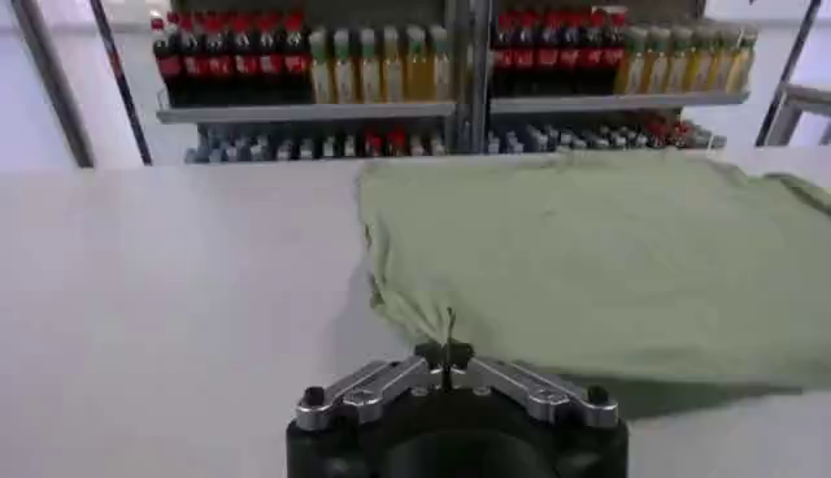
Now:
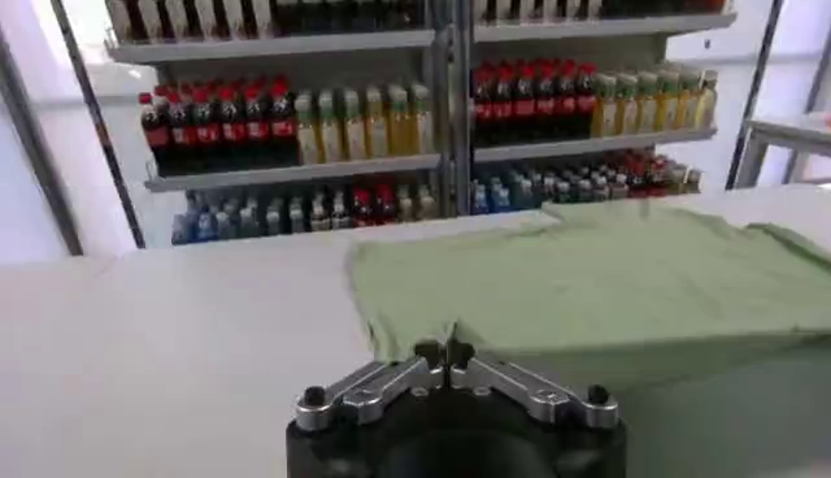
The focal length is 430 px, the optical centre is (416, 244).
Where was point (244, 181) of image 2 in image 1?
[255, 117]
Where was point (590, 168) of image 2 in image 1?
[610, 128]
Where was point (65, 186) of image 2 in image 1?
[80, 116]
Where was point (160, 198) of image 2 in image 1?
[171, 130]
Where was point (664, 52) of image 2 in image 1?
[703, 7]
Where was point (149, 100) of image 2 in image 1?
[161, 26]
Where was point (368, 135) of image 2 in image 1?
[383, 77]
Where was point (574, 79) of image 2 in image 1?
[602, 30]
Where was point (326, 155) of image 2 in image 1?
[339, 95]
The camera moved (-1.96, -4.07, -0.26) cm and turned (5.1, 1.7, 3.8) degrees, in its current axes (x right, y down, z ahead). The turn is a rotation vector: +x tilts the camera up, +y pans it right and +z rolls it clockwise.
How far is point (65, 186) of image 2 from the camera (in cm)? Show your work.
Same point in image 1: (80, 116)
Lens distortion: small
Corrected for the turn = (80, 116) rotated by (-5.1, -1.7, -3.8) degrees = (59, 177)
Parallax in y = 177 − 186 = -9 px, too small to triangulate
Depth ≈ 180.9 cm
